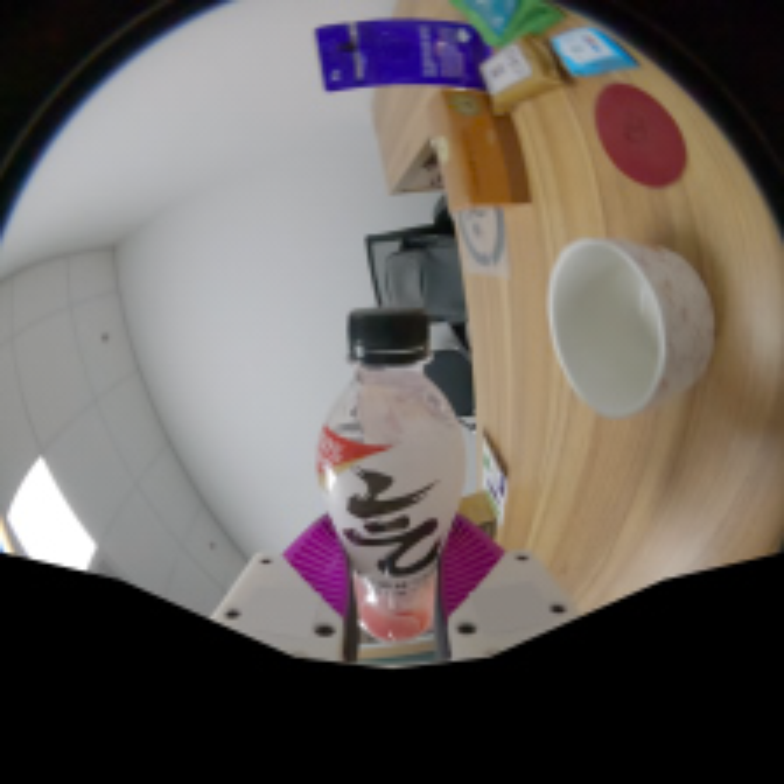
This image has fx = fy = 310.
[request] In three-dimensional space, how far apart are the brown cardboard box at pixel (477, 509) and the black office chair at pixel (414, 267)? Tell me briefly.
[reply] Straight line: 33.7 inches.
